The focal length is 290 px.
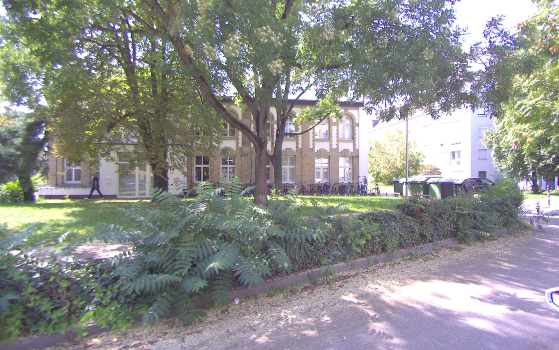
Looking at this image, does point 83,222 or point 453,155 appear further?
point 453,155

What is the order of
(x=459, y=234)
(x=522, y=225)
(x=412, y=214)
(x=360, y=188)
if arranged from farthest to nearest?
(x=360, y=188) → (x=522, y=225) → (x=459, y=234) → (x=412, y=214)

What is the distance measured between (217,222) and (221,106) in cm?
361

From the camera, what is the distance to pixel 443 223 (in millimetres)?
6292

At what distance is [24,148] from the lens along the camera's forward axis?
14791 millimetres

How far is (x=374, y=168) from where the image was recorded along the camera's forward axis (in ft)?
131

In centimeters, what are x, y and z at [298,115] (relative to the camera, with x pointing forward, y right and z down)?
(2041, 123, -423)

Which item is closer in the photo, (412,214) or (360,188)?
(412,214)

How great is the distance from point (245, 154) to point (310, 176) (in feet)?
18.8

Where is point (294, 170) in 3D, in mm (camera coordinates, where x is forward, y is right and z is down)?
(24115, 1116, -530)

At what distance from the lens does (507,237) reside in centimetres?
685

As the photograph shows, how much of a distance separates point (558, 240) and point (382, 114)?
5288 mm

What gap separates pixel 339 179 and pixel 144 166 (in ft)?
50.8

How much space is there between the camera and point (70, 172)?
72.4 feet

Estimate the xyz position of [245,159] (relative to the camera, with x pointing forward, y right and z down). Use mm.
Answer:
(23514, -2937, -1400)

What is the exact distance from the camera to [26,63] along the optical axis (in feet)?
12.2

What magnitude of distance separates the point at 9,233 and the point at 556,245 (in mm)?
11618

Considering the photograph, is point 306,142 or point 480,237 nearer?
point 480,237

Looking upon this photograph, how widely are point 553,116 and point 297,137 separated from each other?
1564 centimetres

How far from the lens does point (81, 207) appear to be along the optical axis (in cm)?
1150

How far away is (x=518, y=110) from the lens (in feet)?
53.5

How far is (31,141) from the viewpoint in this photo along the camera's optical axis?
47.8 ft

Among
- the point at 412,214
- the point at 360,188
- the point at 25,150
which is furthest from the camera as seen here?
the point at 360,188
